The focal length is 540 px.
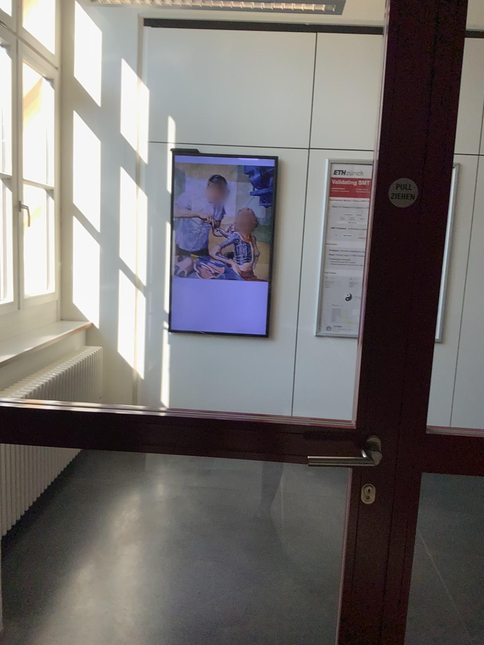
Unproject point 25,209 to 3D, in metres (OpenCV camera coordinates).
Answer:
(-1.28, -0.66, 3.17)

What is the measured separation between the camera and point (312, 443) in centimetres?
118

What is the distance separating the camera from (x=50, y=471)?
277 cm

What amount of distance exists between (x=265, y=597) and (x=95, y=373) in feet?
7.11

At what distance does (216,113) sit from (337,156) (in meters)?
0.88

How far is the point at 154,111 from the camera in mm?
3729

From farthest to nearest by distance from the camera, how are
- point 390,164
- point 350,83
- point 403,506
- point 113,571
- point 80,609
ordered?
point 350,83 > point 113,571 > point 80,609 > point 403,506 > point 390,164

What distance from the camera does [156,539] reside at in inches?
106

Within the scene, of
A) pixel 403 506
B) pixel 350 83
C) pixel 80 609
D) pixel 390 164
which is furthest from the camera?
pixel 350 83

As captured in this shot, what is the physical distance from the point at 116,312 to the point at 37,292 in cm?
63

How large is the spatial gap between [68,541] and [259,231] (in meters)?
2.27

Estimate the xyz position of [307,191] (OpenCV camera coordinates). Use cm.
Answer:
(45, -89, 373)

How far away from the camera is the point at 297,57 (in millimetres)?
3613

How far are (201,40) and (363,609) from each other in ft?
11.6

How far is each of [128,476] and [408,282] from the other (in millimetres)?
2698

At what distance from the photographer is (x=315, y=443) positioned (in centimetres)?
118

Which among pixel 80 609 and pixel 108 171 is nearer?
pixel 80 609

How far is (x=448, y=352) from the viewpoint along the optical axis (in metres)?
3.84

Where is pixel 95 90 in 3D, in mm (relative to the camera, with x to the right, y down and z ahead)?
(-1009, -1576, 3697)

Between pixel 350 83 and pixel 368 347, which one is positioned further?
pixel 350 83

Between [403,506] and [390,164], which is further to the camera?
[403,506]

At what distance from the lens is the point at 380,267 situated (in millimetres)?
1145

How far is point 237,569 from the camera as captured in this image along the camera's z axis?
8.15ft
